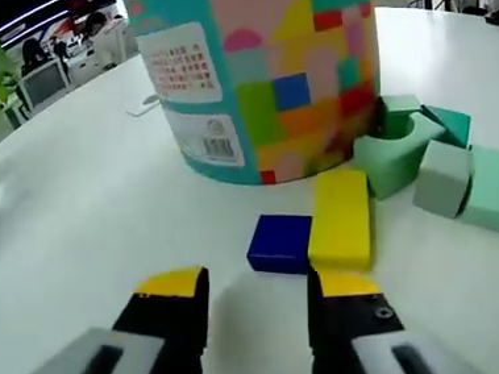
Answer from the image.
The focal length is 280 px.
### What does the blue block at (x=278, y=244) measure across, in meters? Reply in plain English.
0.028 m or so.

### If I'm looking through this camera, how far away is the yellow block at (x=340, y=216), in meters? Reply in plain English.
The yellow block at (x=340, y=216) sits about 0.136 m away.

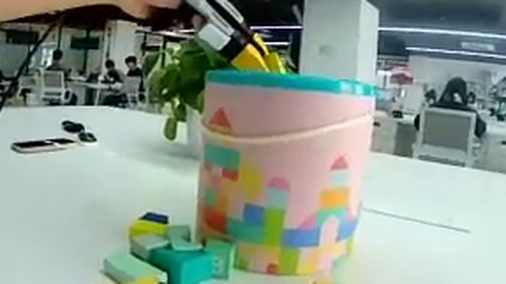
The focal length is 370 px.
### What does the pink bucket measure across, in meters? Reply in plain English.
0.172 m or so.

### If I'm looking through this camera, how far away is the pink bucket, in meters? Reply in plain English.
The pink bucket sits about 0.344 m away.

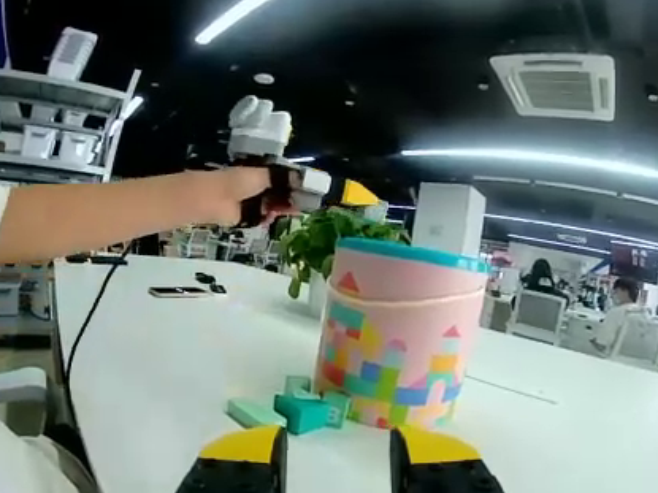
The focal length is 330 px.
### What does the toy bucket measure across, in meters? Reply in plain English.
0.182 m or so.

### If I'm looking through this camera, how far away is the phone, in meters? Reply in plain English.
The phone sits about 0.873 m away.

